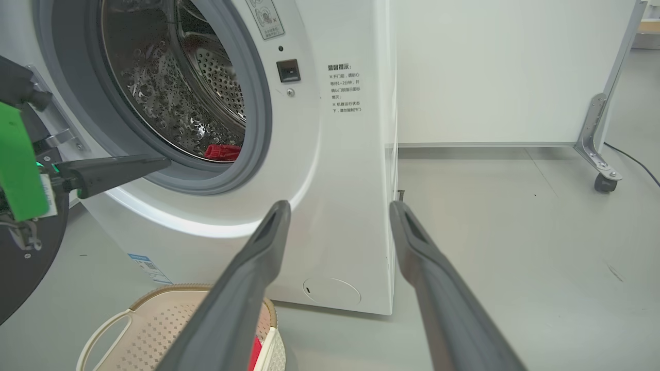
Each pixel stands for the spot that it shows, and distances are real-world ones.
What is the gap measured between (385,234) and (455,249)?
0.350 m

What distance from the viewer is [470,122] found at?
2.592ft

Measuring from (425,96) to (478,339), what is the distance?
33.52 inches

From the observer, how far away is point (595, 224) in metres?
0.581

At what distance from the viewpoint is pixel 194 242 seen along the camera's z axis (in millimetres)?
452

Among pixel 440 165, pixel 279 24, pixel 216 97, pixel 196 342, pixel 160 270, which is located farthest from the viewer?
pixel 440 165

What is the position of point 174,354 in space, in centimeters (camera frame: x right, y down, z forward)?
(-3.4, 3.3, 5.4)

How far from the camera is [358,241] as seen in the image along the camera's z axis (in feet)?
1.194

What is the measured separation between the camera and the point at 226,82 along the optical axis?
2.128 ft

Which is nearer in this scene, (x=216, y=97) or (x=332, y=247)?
(x=332, y=247)

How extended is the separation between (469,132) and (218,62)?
30.19 inches

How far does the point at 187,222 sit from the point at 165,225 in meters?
0.041

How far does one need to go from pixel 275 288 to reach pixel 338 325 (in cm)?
14.6

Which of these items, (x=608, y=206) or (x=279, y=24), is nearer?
(x=279, y=24)

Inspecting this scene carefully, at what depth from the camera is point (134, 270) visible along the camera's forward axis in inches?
27.62

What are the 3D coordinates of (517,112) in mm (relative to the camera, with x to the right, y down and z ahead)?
(571, -278, 738)

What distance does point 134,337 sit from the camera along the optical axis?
42.5 cm

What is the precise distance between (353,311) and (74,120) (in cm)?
58.1

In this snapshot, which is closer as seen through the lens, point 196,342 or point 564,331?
point 196,342

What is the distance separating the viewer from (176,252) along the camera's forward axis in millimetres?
489

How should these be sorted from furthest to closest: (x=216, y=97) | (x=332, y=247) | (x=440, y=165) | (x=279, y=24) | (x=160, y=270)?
(x=440, y=165) → (x=216, y=97) → (x=160, y=270) → (x=332, y=247) → (x=279, y=24)

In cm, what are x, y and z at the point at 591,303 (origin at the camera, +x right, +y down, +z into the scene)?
(49.6, 18.7, 44.4)

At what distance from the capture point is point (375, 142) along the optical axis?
26.5 cm
